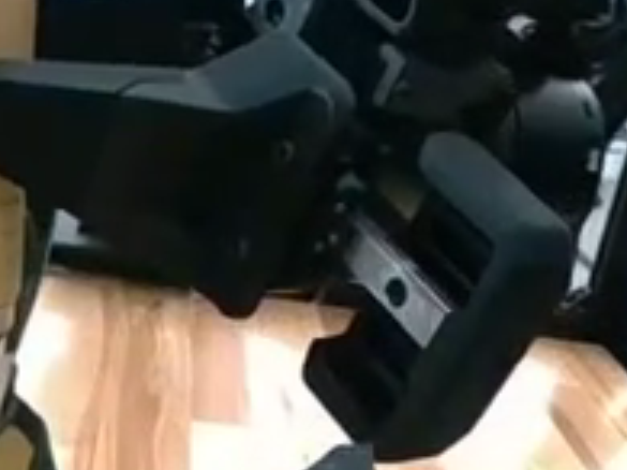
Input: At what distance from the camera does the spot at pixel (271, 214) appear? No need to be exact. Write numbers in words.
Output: twenty-three centimetres
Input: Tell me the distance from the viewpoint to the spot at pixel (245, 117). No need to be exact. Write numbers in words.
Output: twenty-two centimetres
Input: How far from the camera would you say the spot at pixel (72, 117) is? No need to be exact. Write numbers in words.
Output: twenty-one centimetres
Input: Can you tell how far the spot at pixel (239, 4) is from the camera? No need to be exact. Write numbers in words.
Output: twenty-seven centimetres
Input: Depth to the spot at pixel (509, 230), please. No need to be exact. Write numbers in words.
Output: twenty centimetres
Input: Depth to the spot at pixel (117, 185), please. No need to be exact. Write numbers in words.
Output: twenty-two centimetres
